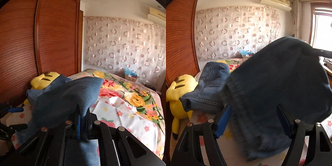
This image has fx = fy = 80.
Which of point (313, 45) or point (276, 34) is the shorter distance from the camera? Reply in plain English.
Depth-wise, of point (313, 45) and point (276, 34), the nearer is point (313, 45).
Need depth of point (197, 105) from the camera. Reply in plain English.
Point (197, 105) lies at roughly 18cm from the camera.
Judging from the image, how far is point (249, 35) from point (197, 105)? Reply in plain English.
Taking depth into account, point (249, 35) and point (197, 105) are 197cm apart.
Measure the straight-line distance from point (225, 146) to point (279, 27). Reply in plain English.
Measured in 3D, the distance from point (225, 146) to point (279, 27) is 239cm.
Point (260, 41): more than 90cm from the lens or not? Return a boolean.
True
dist point (260, 41) to point (313, 45)? Reply in plain English.
The vector from point (260, 41) to point (313, 45) has a length of 137cm.
What distance is point (279, 27) from the camera at? Reply in plain English.
Seen from the camera, point (279, 27) lies at a depth of 162cm.
